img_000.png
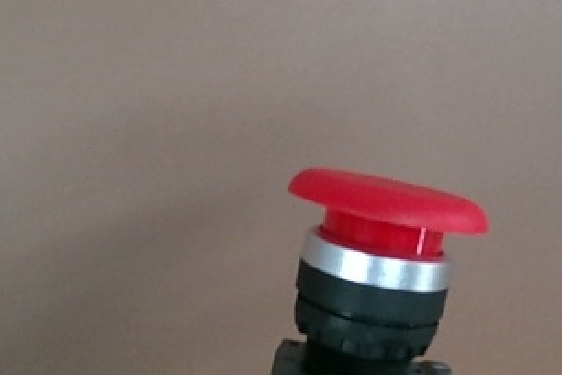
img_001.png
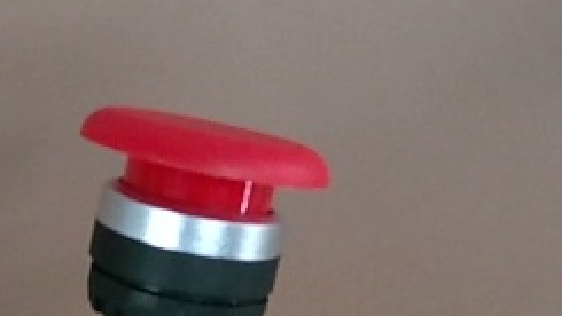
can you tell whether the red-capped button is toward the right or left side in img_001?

left

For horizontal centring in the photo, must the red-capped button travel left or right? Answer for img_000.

left

